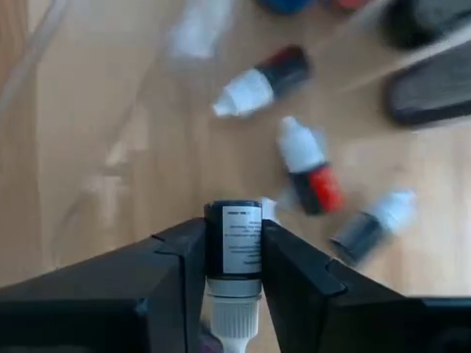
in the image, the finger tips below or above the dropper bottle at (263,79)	Below
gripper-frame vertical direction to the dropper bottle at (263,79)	Up
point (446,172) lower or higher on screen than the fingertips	Higher
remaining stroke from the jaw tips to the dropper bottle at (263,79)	0.062 metres
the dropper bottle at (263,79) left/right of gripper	Right
